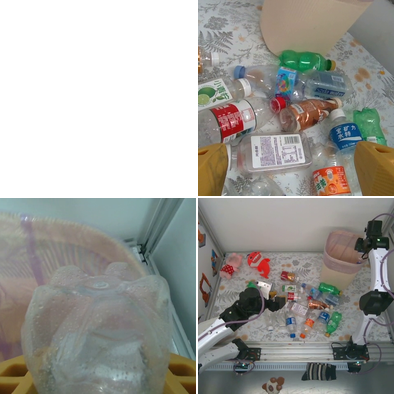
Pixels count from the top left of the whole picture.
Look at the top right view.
[INFO] the bin @ x=303, y=19 distance from fingertips: 346mm
